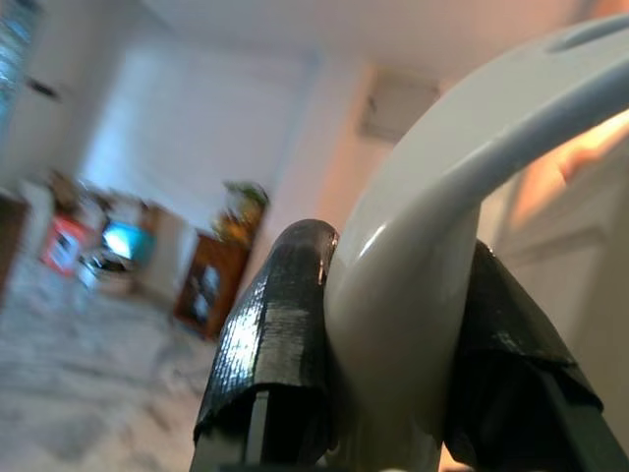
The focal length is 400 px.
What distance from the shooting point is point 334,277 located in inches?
2.37

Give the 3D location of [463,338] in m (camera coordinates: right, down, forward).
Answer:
(0.022, 0.016, 0.060)

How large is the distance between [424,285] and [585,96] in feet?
0.120

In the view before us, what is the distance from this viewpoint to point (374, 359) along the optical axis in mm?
58

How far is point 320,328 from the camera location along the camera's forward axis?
60mm

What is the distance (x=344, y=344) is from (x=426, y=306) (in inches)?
0.52

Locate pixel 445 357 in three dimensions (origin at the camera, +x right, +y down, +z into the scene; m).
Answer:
(0.019, 0.018, 0.059)

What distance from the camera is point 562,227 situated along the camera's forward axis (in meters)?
0.864

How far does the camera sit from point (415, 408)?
0.062m

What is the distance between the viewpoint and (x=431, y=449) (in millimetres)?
66

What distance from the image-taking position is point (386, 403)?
6.1 cm

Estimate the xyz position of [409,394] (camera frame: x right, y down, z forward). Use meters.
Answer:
(0.014, 0.025, 0.061)

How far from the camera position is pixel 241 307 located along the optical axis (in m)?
0.065

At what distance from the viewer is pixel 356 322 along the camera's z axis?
0.057 metres

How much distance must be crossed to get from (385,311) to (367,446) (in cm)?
2.5
